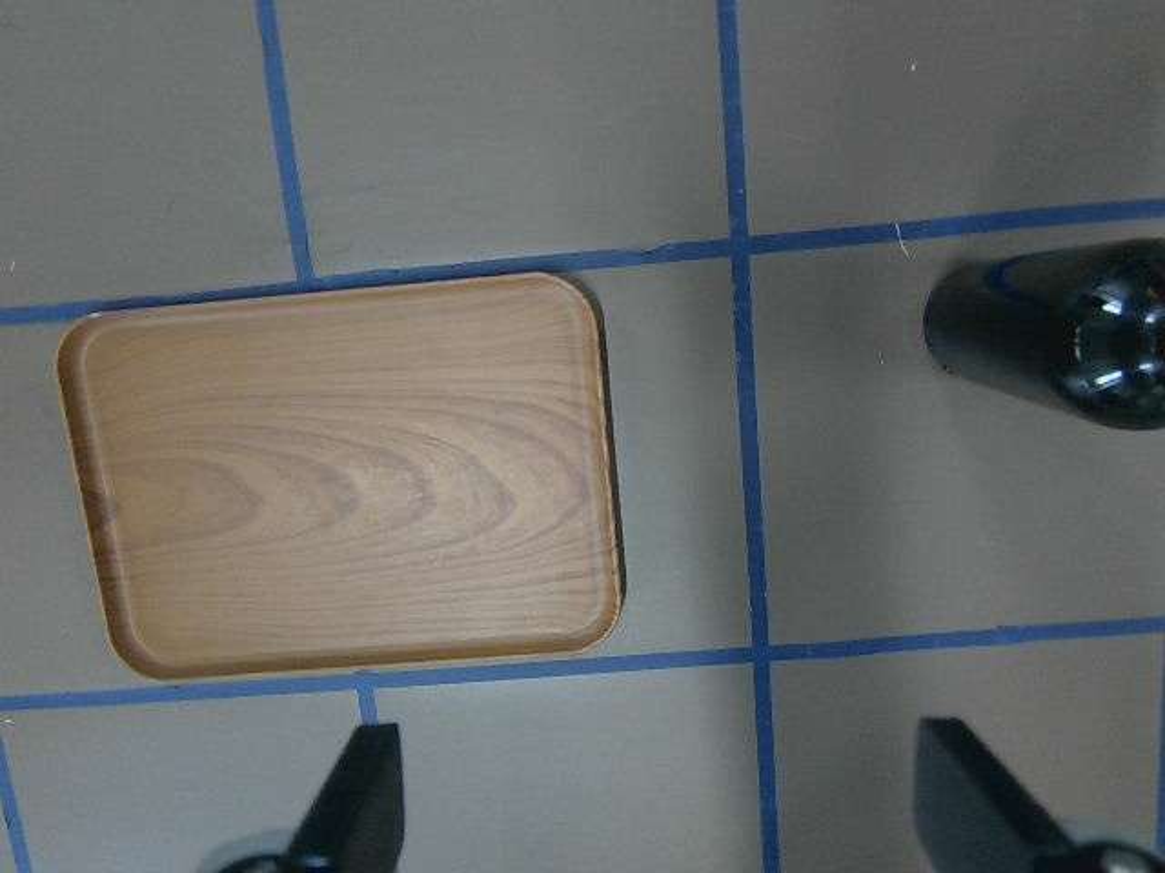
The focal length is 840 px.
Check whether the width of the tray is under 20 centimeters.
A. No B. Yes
A
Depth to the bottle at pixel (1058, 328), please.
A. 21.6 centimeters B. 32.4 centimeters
B
